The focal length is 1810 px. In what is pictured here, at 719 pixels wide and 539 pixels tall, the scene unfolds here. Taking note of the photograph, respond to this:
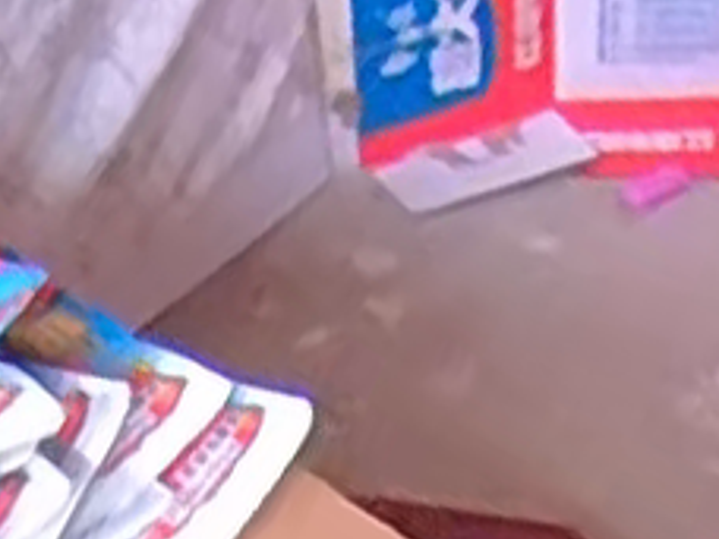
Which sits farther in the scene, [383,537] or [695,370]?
[695,370]

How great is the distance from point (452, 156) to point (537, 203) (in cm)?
17.7

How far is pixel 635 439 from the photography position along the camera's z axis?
1479 mm

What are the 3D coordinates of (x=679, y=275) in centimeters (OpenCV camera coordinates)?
(28.6, 0.6, 160.1)

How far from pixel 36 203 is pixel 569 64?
24.93 inches

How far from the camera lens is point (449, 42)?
1766 millimetres

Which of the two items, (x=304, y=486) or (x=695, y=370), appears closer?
(x=304, y=486)

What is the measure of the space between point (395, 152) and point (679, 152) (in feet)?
0.955

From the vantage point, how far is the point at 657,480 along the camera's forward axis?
1.484 m

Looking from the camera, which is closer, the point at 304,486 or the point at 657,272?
the point at 304,486

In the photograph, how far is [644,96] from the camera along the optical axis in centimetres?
184.2

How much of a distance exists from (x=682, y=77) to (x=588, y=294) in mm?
373

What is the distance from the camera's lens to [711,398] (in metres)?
1.532

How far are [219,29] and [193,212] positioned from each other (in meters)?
0.163

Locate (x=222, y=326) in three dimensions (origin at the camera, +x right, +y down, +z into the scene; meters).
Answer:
(-0.120, 0.050, 1.627)

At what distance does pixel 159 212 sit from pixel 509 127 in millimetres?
429

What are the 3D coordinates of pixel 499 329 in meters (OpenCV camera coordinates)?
(0.121, 0.052, 1.567)

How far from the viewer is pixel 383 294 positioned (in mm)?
1627

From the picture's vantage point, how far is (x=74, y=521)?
66.3cm

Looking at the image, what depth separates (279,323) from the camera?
5.319 feet

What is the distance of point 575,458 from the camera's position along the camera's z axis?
1511mm
